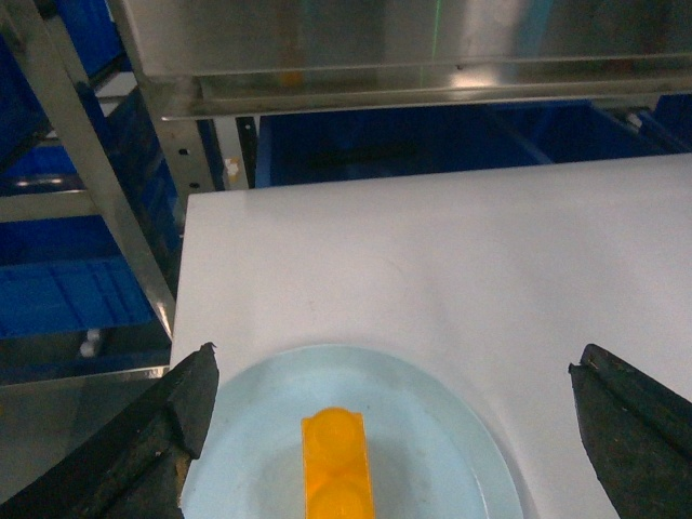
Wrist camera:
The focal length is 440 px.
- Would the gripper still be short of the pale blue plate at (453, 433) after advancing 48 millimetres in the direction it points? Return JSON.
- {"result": true}
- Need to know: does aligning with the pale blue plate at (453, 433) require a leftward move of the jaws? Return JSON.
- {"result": false}
